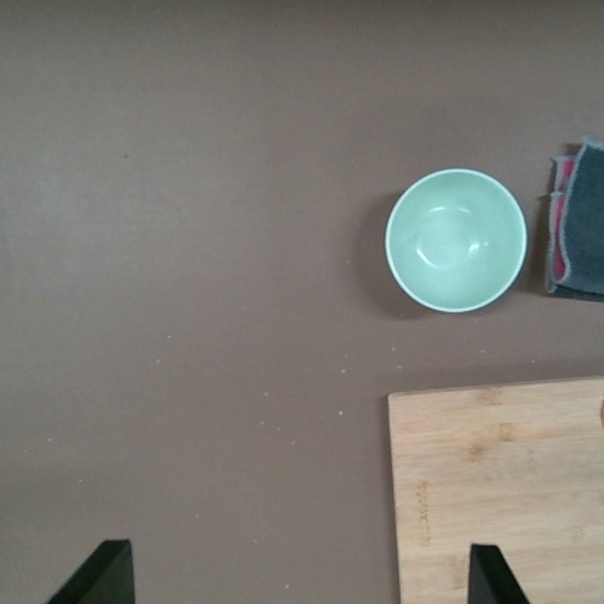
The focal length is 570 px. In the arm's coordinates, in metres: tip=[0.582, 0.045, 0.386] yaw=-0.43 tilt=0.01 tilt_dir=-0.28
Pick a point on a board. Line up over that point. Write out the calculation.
Board: at (532, 480)
Where the gripper would land: (324, 366)
Gap right in the picture ≈ 0.202 m
Gap up in the picture ≈ -0.113 m
Picture right, in the arm's axes = (cos(yaw), sin(yaw)) = (cos(-0.43), sin(-0.43)) = (0.909, -0.417)
Picture up, in the arm's axes = (-sin(yaw), cos(yaw)) = (0.417, 0.909)
Move = gap right × picture right + gap up × picture up = 0.202 × (0.909, -0.417) + (-0.113) × (0.417, 0.909) = (0.136, -0.187) m
Target = tip + move = (0.582, 0.045) + (0.136, -0.187) = (0.718, -0.142) m
Length of the move = √(0.136² + (-0.187)²) = 0.231 m
Lined up before the move (within 0.02 m)? 0.231 ≥ 0.02, so no
